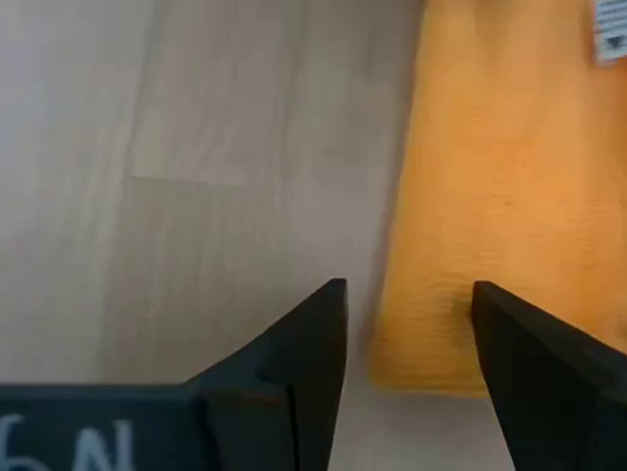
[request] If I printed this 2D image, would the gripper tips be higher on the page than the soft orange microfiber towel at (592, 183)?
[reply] No.
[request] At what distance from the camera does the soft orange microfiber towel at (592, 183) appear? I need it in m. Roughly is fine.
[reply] 0.13 metres.
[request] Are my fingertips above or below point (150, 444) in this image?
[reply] Above.
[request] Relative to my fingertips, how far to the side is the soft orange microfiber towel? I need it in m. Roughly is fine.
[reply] 0.06 metres right.
